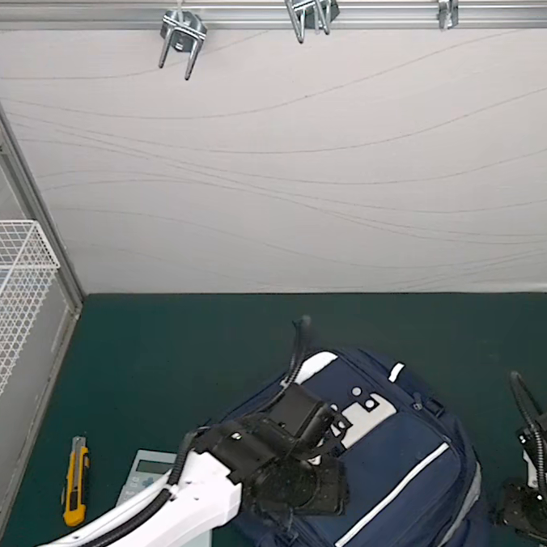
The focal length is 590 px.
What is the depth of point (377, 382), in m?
1.034
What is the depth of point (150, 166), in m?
1.035
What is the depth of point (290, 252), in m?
1.169
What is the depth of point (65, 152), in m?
1.012
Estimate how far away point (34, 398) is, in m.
1.119
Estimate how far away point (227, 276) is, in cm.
125.1
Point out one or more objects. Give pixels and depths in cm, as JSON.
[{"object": "green mat", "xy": [111, 341], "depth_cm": 120.2}]
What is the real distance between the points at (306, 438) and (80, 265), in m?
0.792
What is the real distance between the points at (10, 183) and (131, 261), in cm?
25.6
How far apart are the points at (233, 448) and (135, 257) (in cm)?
74.3
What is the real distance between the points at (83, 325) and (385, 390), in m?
0.639
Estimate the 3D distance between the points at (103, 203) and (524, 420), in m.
0.851
